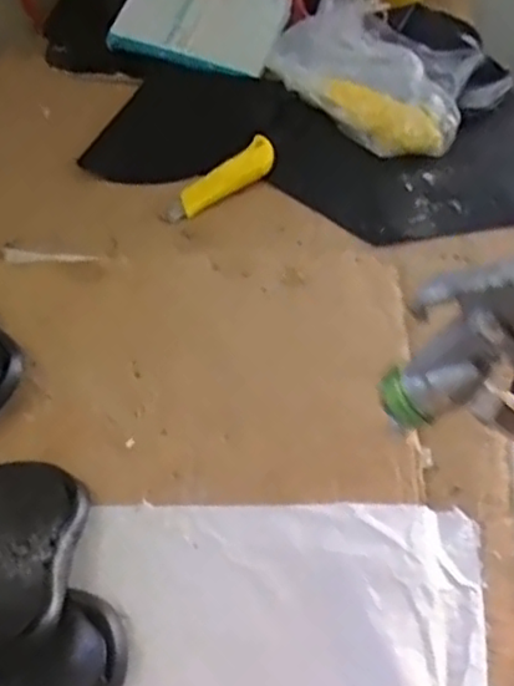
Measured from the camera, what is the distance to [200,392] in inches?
26.58

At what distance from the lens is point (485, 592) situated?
1.915 feet

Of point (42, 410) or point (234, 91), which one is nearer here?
point (42, 410)

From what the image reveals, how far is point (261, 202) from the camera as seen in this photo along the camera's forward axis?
84.0 cm

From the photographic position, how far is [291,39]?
921 millimetres

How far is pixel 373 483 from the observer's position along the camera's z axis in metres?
0.623

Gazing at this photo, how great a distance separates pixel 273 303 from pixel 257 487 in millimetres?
178

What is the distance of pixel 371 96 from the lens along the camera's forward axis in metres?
0.872

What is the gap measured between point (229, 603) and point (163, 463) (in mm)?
135

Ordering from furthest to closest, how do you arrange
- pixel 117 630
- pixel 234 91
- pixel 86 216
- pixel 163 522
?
pixel 234 91, pixel 86 216, pixel 163 522, pixel 117 630

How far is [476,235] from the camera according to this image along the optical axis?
795mm

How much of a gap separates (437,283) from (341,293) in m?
0.451

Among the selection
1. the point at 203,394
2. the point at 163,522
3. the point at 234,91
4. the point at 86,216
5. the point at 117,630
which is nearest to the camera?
the point at 117,630

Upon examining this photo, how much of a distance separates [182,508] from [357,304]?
252mm

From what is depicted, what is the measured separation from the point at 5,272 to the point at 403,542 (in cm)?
47.6

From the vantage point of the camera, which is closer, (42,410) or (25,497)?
(25,497)

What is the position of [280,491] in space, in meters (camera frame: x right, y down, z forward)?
(0.020, 0.124, 0.628)

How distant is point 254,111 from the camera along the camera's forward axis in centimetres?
93.3

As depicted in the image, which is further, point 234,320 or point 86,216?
point 86,216

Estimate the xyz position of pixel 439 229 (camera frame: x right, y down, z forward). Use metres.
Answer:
(0.192, -0.117, 0.818)

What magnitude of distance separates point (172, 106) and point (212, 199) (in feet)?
0.664

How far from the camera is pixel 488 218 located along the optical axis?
0.836 m

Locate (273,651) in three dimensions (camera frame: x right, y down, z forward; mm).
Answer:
(12, 230, 553)
